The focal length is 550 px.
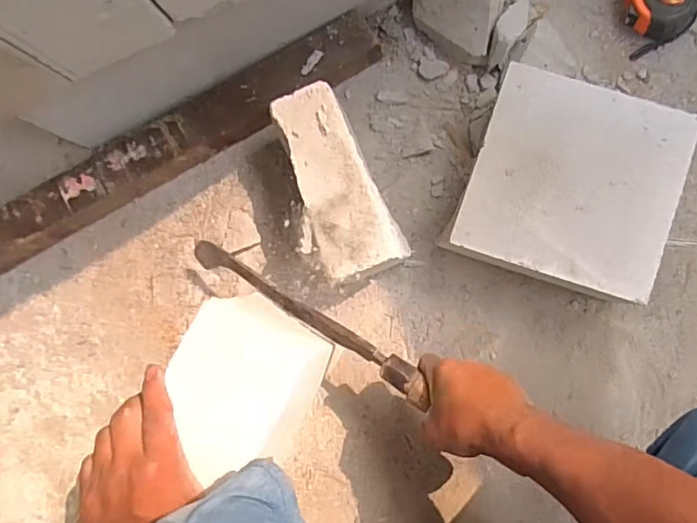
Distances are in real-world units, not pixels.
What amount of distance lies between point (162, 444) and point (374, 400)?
26.1cm

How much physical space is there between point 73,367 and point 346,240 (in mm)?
388

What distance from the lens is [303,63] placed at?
63.5 centimetres

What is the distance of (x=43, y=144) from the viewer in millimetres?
723

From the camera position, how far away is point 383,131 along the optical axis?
65.2 cm

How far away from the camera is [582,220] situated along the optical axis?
51.3cm

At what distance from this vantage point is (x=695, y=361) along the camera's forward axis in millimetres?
579

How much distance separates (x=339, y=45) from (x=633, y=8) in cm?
33.8

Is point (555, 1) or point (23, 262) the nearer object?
point (555, 1)

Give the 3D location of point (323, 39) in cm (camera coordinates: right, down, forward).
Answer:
(-2.6, -25.4, 62.6)

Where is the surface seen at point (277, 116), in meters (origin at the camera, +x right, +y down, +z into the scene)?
(-0.070, -0.148, 0.569)

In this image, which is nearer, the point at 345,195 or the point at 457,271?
the point at 345,195

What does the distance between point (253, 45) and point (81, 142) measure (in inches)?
9.20

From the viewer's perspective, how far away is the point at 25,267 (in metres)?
0.715

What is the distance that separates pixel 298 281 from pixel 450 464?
0.901 feet

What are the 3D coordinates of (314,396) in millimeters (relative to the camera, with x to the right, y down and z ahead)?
(-37, 157, 652)

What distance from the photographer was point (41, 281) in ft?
2.371

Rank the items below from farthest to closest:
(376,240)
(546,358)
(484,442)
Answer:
(546,358) → (376,240) → (484,442)

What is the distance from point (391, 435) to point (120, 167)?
0.435m

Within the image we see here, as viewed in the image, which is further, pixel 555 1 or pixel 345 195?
pixel 555 1

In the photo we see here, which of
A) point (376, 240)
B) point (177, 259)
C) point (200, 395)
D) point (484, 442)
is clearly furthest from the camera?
point (177, 259)

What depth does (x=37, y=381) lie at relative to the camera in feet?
2.344

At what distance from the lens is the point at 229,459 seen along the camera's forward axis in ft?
1.615
